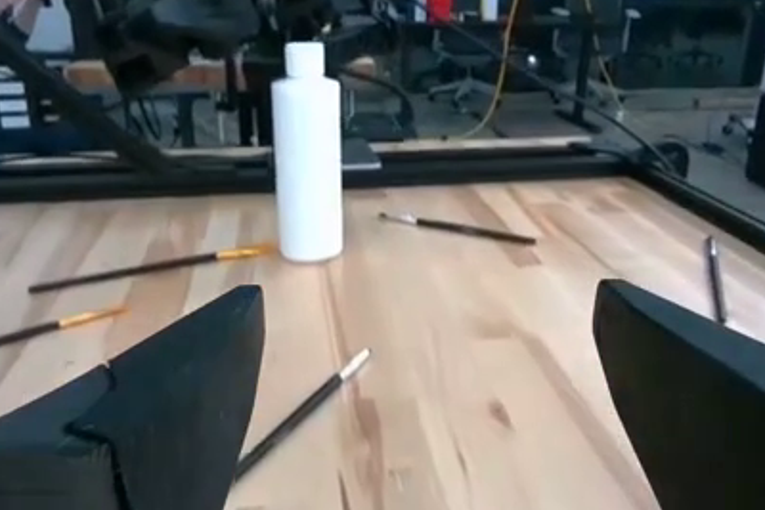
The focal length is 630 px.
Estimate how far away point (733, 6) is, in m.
4.656
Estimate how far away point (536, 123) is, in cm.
457.1
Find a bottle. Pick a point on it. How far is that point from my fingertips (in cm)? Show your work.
Where the fingertips would meet: pixel (447, 315), depth ≈ 10.9 cm
Bottle: pixel (305, 94), depth ≈ 43.5 cm
Forward = object depth − fingertip depth = 43.5 − 10.9 = 32.6 cm
Right of the fingertips ≈ -6.7 cm
Down from the fingertips ≈ -9.9 cm
Straight-line distance = √(forward² + right² + down²) = √(32.6² + (-6.7)² + (-9.9)²) = 34.7 cm
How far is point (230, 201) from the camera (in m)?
0.610
